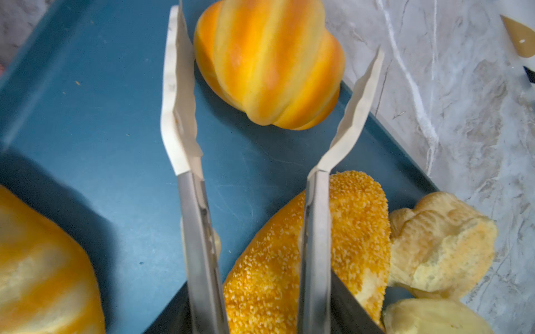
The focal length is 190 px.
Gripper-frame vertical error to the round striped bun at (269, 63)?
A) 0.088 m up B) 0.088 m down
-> A)
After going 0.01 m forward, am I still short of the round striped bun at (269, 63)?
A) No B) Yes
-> B)
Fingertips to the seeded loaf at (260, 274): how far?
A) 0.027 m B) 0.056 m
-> A)
